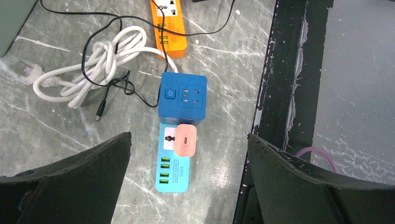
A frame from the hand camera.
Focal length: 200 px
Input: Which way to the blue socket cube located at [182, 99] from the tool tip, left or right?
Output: left
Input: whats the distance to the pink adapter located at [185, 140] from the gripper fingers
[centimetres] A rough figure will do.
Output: approximately 12 centimetres
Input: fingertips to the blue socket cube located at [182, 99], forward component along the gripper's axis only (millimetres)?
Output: approximately 93 millimetres
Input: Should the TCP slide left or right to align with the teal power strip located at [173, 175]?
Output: left
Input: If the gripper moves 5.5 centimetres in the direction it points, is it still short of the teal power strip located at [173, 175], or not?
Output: no
